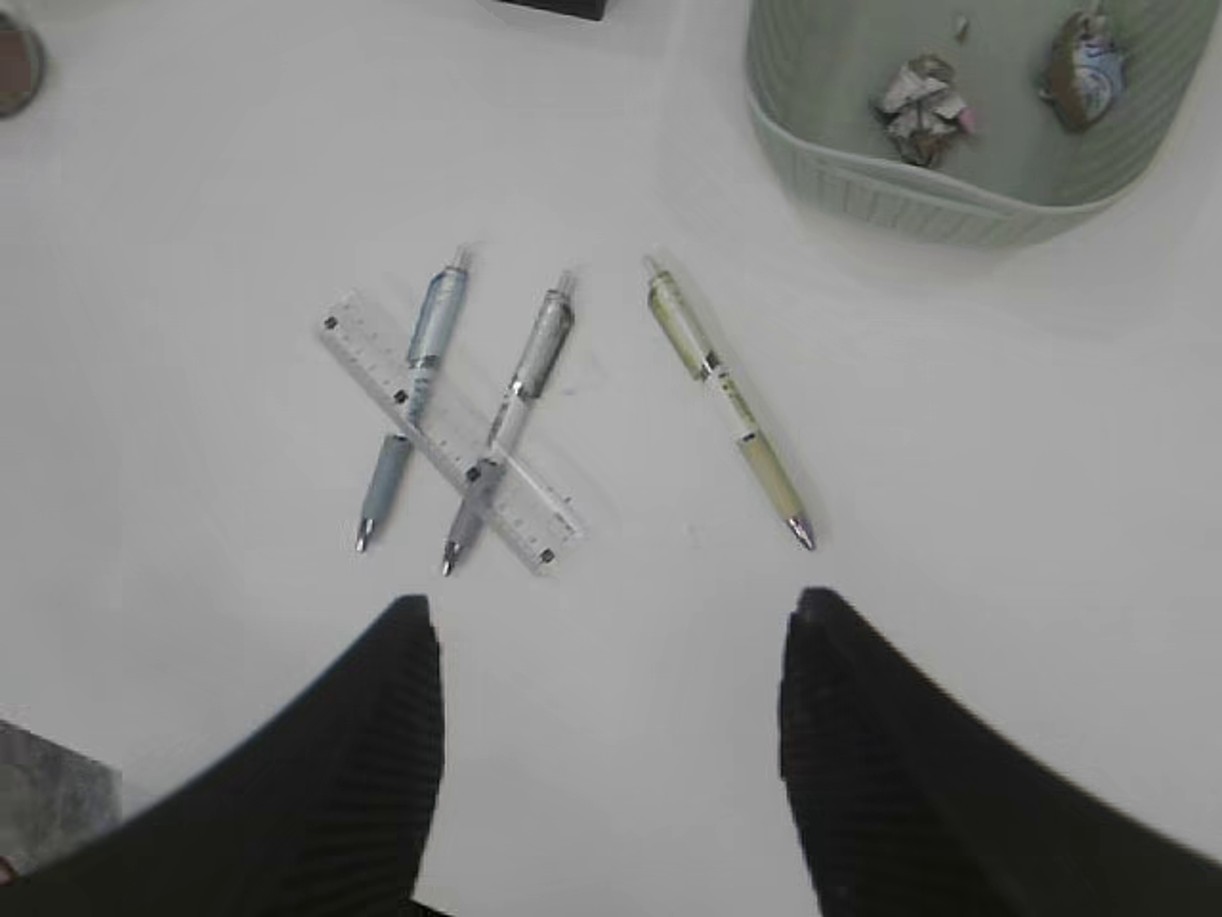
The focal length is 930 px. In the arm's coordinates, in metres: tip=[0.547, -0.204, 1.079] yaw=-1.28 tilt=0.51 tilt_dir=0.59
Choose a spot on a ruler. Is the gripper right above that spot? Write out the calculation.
Ruler: pixel (527, 514)
Spot straight below the gripper: (699, 517)
Gap right in the picture ≈ -0.077 m
Gap up in the picture ≈ 0.000 m
Picture right, in the arm's axes = (cos(yaw), sin(yaw)) = (cos(-1.28), sin(-1.28)) = (0.287, -0.958)
Picture up, in the arm's axes = (-sin(yaw), cos(yaw)) = (0.958, 0.287)
Move = gap right * picture right + gap up * picture up = -0.077 * (0.287, -0.958) + 0.000 * (0.958, 0.287) = (-0.022, 0.074) m
Target = tip + move = (0.547, -0.204) + (-0.022, 0.074) = (0.525, -0.130) m
Length of the move = sqrt((-0.022)^2 + 0.074^2) = 0.077 m
Lined up (within 0.02 m)? 0.077 >= 0.02, so no
